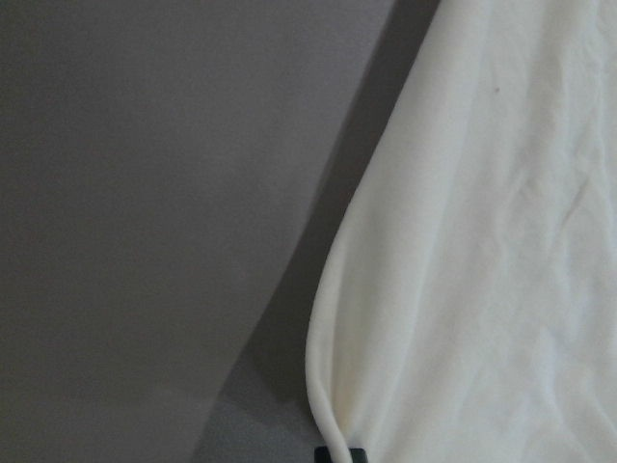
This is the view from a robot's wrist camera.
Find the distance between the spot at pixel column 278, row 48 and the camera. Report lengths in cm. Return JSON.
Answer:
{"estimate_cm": 14.7}
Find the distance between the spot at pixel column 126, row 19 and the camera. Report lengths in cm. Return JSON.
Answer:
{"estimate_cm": 13.0}
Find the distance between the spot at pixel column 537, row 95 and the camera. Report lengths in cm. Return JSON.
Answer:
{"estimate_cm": 18.4}
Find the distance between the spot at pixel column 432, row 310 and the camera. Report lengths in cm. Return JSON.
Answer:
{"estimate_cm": 18.1}
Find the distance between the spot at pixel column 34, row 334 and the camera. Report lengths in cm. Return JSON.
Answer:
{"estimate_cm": 13.4}
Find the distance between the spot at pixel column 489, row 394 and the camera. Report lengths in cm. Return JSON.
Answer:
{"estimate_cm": 20.2}
